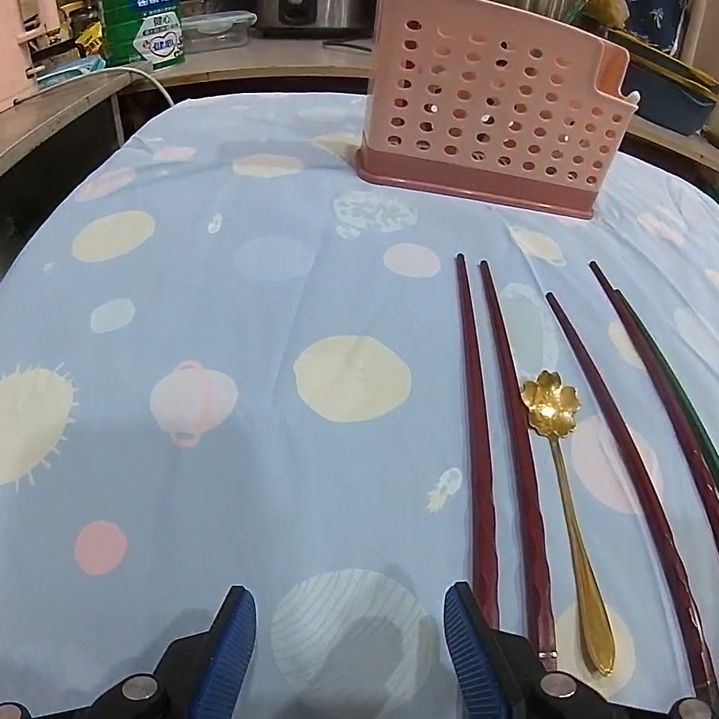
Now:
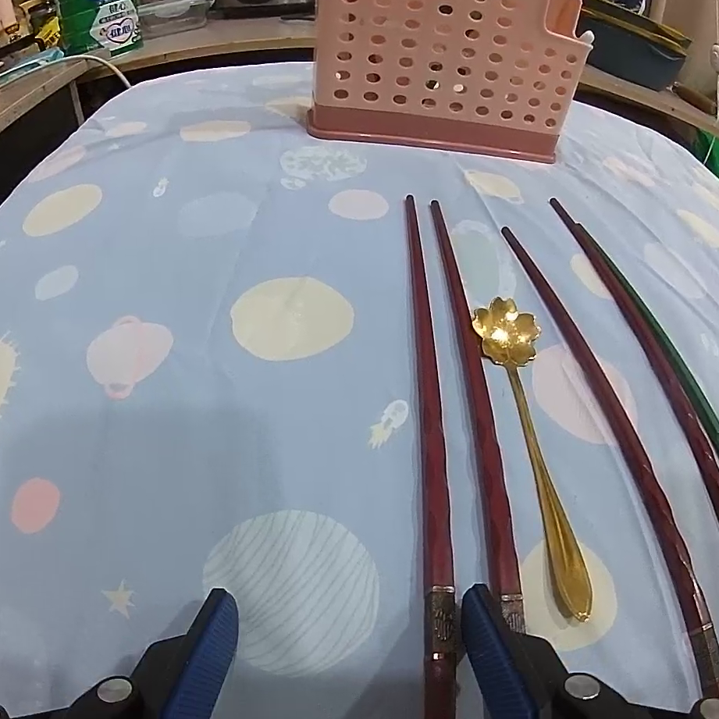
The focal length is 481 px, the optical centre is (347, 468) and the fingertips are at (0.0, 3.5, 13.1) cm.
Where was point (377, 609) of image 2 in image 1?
[431, 661]
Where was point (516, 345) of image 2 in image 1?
[559, 418]
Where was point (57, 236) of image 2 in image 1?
[109, 264]
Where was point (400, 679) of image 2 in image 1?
out of view
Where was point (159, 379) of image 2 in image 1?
[226, 431]
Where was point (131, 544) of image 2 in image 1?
[201, 593]
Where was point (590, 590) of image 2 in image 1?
[614, 648]
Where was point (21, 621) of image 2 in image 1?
[84, 661]
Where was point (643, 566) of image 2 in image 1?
[660, 627]
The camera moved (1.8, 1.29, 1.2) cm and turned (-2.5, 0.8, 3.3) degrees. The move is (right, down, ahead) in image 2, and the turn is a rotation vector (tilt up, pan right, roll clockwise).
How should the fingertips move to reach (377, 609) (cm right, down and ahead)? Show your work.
Same point in image 1: (431, 661)
Lens distortion: too large to triangulate
Depth by eye ~ 12.5 cm
Right of the camera = (x - centre x) * depth / focal length = (377 - 347) * 12.5 / 481 = 0.8 cm
Down from the camera = (y - centre y) * depth / focal length = (609 - 468) * 12.5 / 481 = 3.7 cm
Offset = (right, down, depth) - fingertips = (0.8, 3.7, 12.5) - (0.0, 3.5, 13.1) = (0.8, 0.2, -0.6) cm
Between the fingers? yes
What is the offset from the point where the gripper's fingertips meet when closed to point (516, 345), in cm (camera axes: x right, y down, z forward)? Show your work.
Same point in image 1: (559, 418)
Lens distortion: too large to triangulate
Depth by eye ~ 16.7 cm
Right of the camera ~ 6.3 cm
Down from the camera ~ -4.6 cm
Offset = (right, down, depth) - fingertips = (6.3, -4.6, 16.7) - (0.0, 3.5, 13.1) = (6.3, -8.1, 3.6) cm
Between the fingers? no
